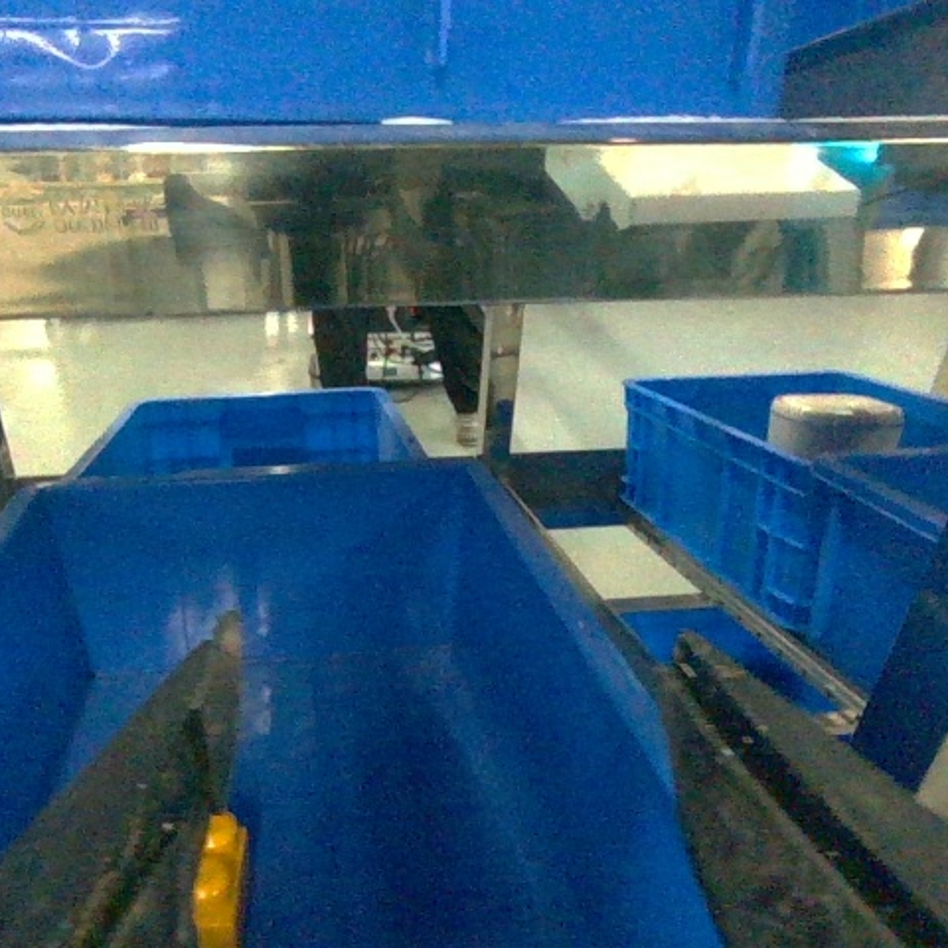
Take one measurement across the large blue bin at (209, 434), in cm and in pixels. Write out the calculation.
Physical span ≈ 32.4 cm
Endpoints: (99, 441), (403, 422)
Span in the image = √((403 − 99)² + (441 − 422)²) = 305 px
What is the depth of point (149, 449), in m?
0.999
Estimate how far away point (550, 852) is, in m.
0.450
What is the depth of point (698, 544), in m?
0.896
